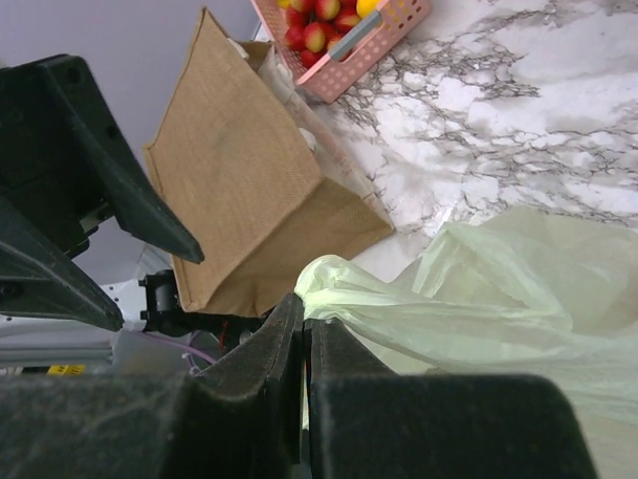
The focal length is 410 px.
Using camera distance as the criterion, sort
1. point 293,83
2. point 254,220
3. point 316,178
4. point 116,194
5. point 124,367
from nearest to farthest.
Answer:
point 116,194 → point 316,178 → point 254,220 → point 293,83 → point 124,367

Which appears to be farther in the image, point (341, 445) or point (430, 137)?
point (430, 137)

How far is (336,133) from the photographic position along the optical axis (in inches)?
24.46

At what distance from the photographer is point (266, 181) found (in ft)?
1.72

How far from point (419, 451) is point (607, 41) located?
1.773 feet

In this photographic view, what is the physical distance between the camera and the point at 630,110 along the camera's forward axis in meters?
0.40

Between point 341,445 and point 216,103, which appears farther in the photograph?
point 216,103

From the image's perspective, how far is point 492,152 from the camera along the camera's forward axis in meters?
0.47

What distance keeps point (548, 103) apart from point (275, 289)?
40.3 centimetres

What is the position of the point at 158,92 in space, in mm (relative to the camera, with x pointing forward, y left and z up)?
(772, 299, 274)

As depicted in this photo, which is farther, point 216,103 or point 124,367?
point 124,367

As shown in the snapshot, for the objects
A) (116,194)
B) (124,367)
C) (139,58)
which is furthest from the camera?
(124,367)

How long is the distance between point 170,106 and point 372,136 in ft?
1.06

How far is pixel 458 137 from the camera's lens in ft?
1.65

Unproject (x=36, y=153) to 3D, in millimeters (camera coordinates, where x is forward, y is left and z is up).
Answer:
(213, 146, 44)

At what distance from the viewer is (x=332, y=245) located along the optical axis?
1.768 feet

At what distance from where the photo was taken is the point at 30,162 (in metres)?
0.21

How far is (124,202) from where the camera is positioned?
232 mm

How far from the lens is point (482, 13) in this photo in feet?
1.70

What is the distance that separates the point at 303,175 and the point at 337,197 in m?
0.05

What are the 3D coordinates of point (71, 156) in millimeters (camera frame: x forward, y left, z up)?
(228, 137, 46)

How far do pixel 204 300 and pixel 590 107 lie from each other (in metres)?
0.49

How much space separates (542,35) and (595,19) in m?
0.05
